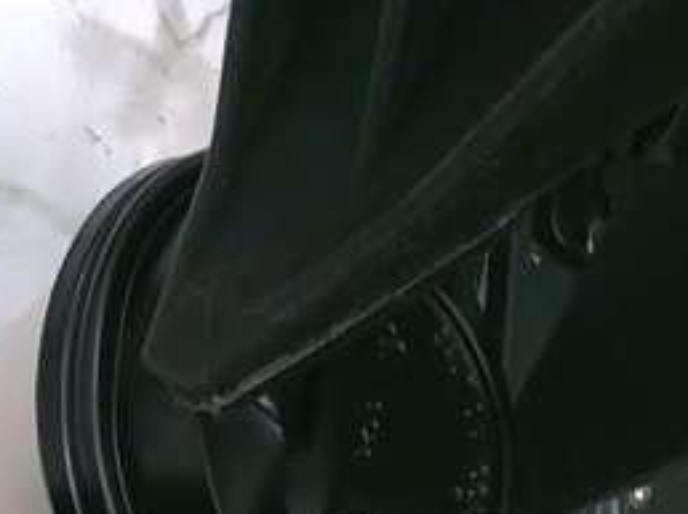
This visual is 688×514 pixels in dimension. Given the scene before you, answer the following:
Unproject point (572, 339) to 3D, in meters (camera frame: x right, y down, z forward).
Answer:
(0.038, 0.014, 0.183)

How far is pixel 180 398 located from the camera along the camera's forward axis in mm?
122

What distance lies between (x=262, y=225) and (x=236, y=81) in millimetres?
18

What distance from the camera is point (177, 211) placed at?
0.147m

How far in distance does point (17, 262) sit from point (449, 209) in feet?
0.605

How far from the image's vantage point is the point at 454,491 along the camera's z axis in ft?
0.545

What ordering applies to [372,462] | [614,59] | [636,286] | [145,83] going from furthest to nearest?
1. [145,83]
2. [636,286]
3. [372,462]
4. [614,59]

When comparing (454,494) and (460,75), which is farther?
(454,494)

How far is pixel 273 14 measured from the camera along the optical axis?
123mm

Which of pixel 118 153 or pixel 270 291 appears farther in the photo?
pixel 118 153

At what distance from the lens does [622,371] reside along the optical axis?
0.175 m

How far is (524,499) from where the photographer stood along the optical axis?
6.94 inches

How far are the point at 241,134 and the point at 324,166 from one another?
0.54 inches

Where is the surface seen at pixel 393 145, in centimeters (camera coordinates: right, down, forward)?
(0.5, -1.1, 10.9)

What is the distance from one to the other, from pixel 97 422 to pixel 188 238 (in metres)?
0.026

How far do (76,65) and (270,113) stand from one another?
190 millimetres

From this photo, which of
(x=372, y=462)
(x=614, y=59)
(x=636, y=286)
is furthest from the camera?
(x=636, y=286)

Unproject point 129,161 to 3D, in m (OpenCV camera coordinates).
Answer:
(-0.061, -0.027, 0.298)

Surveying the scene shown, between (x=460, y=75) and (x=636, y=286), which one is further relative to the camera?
(x=636, y=286)

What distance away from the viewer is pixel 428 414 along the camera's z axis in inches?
6.56

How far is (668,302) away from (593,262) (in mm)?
16

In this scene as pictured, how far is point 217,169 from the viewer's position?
0.124 metres

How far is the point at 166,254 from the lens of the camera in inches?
5.61
